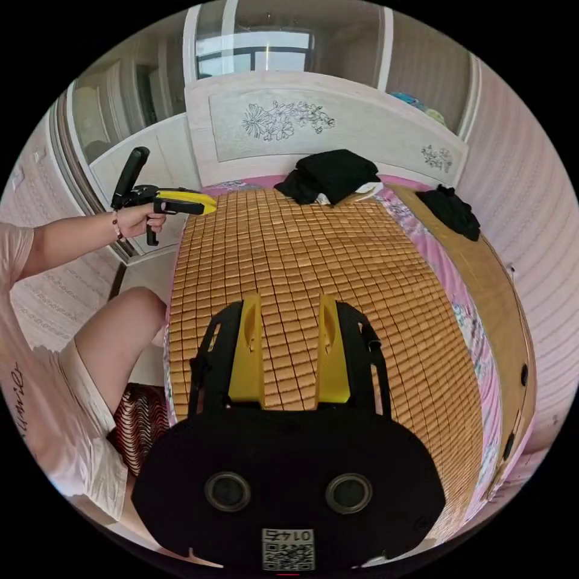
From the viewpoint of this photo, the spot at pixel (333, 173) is 516 millimeters away.
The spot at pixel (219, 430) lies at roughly 42 millimeters from the camera.
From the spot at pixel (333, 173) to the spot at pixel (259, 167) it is 376 millimeters.
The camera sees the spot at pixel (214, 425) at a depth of 44 millimeters.
